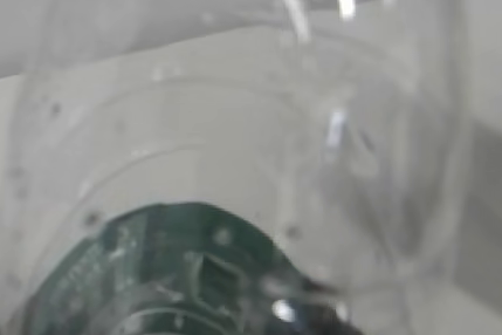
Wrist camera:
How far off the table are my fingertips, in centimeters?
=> I'd estimate 6.1 centimetres.
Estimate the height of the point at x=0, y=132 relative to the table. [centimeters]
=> Its height is 0.0 centimetres.
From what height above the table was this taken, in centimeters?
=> It's 15.4 centimetres up.
